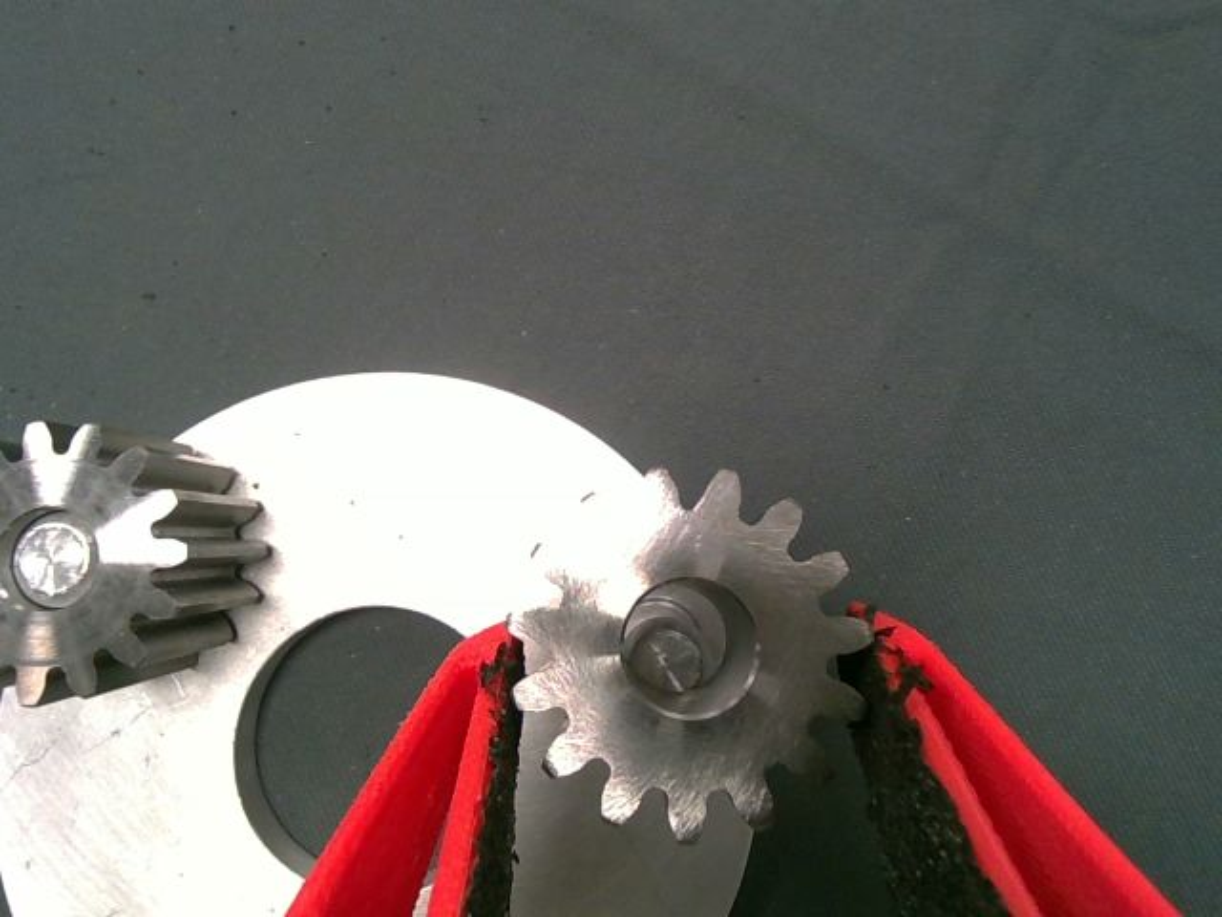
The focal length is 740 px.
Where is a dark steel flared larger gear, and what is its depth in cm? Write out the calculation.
Position in the image: (684, 650)
Opposite edges: (560, 539), (814, 760)
Size in the image = √((814 − 560)² + (760 − 539)²) = 337 px
Real size ≈ 3.7 cm
Distance = focal length × real size ÷ size in the image = 740 × 3.7 ÷ 337 = 8.1 cm
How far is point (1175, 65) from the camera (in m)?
0.16
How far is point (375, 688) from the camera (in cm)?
13.5
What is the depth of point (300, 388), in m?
0.14
